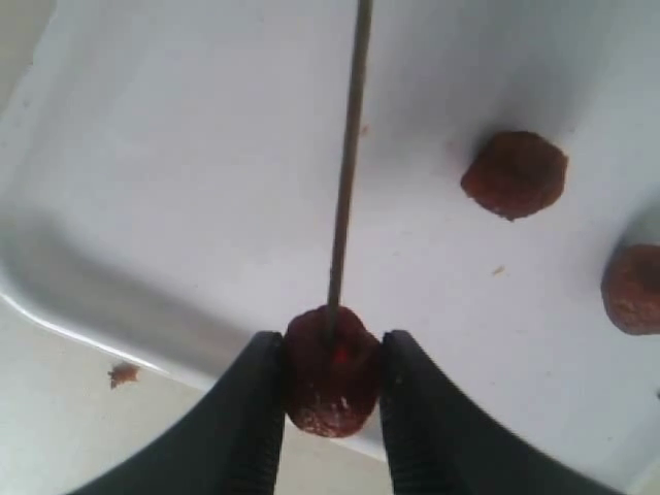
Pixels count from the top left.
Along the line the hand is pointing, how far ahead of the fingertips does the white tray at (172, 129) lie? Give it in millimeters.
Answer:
32 millimeters
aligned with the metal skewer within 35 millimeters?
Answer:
Nope
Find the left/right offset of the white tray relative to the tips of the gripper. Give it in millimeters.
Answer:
41 millimeters left
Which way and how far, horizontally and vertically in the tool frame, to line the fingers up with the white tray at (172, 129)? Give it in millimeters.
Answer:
41 millimeters left / 51 millimeters up
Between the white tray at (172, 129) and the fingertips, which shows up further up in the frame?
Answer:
The white tray at (172, 129)
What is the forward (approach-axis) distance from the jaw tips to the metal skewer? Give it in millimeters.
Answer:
39 millimeters
